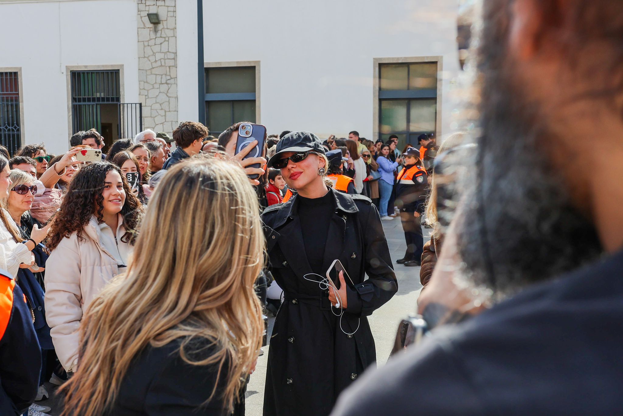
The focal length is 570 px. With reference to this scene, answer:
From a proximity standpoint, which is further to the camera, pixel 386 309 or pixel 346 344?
pixel 386 309

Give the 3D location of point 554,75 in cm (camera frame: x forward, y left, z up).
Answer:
(49, -21, 11)

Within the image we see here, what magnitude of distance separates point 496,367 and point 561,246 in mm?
143

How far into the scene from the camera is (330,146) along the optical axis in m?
11.3

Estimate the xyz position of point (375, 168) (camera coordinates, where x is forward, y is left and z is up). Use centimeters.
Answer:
(1275, -145, 89)

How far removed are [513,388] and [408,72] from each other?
15.7 meters

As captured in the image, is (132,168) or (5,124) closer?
(132,168)

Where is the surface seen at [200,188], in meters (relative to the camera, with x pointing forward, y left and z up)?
(1.66, 0.33, 0.06)

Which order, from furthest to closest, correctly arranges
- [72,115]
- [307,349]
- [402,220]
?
[72,115] → [402,220] → [307,349]

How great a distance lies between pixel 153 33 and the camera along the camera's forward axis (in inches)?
612

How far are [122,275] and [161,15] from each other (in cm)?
1517

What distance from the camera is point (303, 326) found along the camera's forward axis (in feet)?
9.64

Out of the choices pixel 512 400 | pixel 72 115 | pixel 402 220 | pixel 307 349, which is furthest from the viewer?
pixel 72 115

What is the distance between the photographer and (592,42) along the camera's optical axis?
47 centimetres

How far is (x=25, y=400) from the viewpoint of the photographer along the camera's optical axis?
2727 mm

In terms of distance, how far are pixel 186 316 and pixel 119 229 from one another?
206cm

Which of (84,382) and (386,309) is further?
(386,309)

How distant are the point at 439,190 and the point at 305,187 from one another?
191 centimetres

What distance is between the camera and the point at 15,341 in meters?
2.62

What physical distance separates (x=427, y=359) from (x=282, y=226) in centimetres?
261

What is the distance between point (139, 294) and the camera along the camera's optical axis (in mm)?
1572

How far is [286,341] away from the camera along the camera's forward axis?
299cm

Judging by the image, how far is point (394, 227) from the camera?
11625 mm
